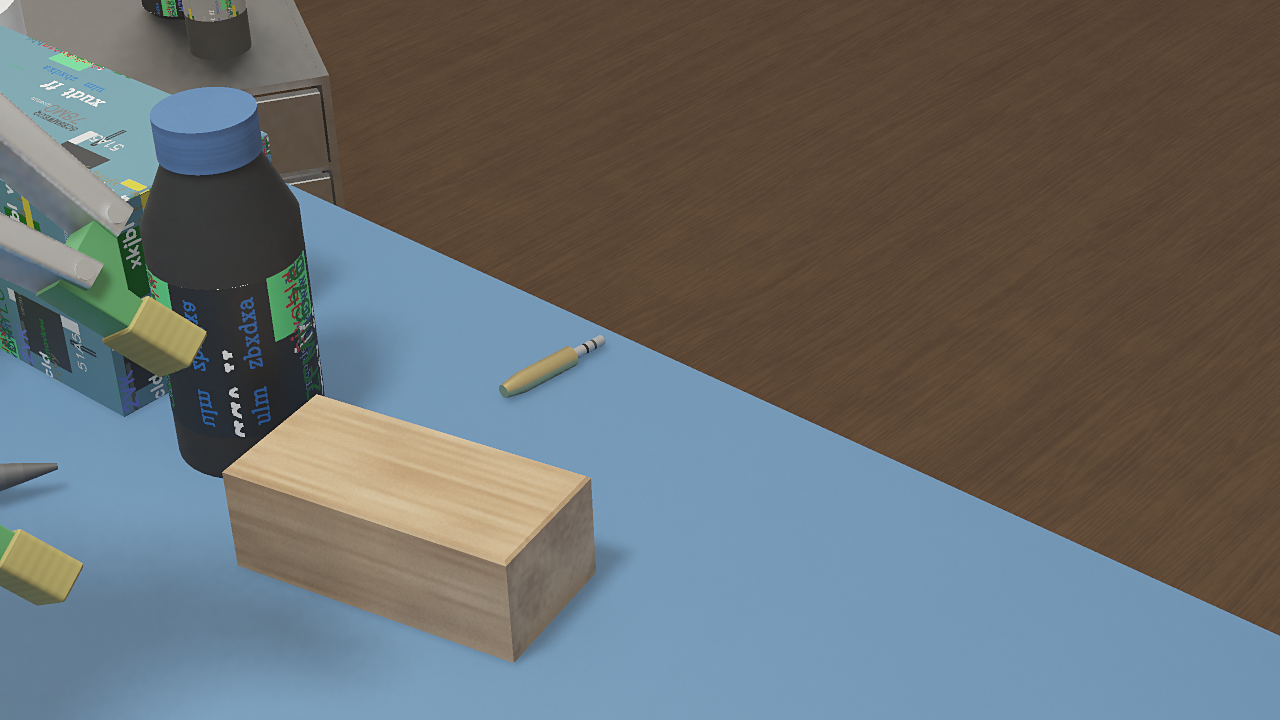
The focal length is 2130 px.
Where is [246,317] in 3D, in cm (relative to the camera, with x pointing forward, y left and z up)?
(61.2, 11.3, 1.2)

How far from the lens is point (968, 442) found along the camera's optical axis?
2276 mm

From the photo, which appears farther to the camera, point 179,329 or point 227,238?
point 227,238

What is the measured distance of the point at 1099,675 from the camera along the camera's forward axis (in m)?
0.555

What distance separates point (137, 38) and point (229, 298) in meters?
1.578

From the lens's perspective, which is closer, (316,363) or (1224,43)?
(316,363)

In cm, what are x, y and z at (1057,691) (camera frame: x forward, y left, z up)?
(55.0, -10.8, -8.6)

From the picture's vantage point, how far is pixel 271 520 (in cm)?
58.6

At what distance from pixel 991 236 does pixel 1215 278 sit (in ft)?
0.910

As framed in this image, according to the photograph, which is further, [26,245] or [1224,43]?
[1224,43]

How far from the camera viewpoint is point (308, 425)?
0.603 metres

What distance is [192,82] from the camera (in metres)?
2.017

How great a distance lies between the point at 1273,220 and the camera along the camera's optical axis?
2.663 meters

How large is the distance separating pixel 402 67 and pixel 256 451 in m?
2.592

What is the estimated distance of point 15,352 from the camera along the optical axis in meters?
0.701

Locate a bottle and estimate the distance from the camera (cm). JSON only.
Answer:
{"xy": [228, 275], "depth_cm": 60.4}

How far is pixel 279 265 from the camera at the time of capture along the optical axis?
2.007 ft

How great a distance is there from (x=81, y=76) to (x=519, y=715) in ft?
0.974
